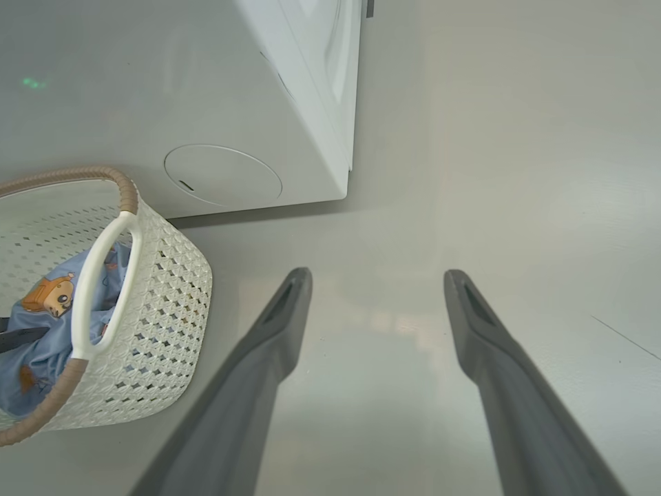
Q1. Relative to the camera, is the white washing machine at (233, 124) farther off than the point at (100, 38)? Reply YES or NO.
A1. YES

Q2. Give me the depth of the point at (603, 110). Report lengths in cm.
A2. 38.2 cm

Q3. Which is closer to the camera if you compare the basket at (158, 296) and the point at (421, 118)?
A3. the basket at (158, 296)

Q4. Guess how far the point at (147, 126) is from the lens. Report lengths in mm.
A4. 308 mm

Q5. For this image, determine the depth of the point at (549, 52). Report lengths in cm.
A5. 45.0 cm

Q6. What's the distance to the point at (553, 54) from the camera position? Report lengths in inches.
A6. 17.6 in

